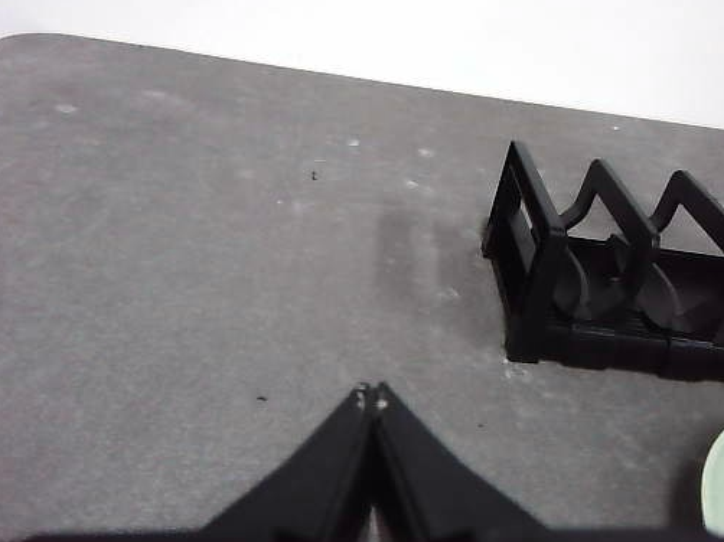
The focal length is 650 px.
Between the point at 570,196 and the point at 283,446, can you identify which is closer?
the point at 283,446

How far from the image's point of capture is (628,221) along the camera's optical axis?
1.132 ft

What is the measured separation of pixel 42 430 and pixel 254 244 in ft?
0.565

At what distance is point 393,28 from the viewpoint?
702 millimetres

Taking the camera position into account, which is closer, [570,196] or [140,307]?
[140,307]

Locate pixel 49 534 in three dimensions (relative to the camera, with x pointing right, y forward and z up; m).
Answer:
(-0.107, 0.227, -0.090)

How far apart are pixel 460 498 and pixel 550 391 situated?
254 millimetres

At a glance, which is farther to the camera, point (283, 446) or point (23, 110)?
point (23, 110)

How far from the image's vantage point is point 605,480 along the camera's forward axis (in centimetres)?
28.0

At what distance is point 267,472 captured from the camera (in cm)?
26.0

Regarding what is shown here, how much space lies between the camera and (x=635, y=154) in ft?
2.116

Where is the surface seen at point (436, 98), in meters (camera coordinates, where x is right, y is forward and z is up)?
(0.080, 0.706, 0.186)

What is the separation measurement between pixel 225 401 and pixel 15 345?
0.332ft

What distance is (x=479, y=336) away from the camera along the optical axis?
0.355m

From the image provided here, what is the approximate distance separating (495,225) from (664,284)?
0.104 metres

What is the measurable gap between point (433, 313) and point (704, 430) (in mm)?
145

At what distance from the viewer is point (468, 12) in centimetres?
69.1

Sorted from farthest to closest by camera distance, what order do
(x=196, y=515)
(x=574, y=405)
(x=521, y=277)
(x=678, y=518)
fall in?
(x=521, y=277), (x=574, y=405), (x=678, y=518), (x=196, y=515)

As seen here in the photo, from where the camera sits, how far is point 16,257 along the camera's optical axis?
14.09 inches

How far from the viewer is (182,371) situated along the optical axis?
30.1 centimetres

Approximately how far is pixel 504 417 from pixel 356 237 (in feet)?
0.550

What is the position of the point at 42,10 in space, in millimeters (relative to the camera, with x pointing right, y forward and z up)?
(-337, 701, 275)

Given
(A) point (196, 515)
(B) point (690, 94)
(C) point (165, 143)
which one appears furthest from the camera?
(B) point (690, 94)
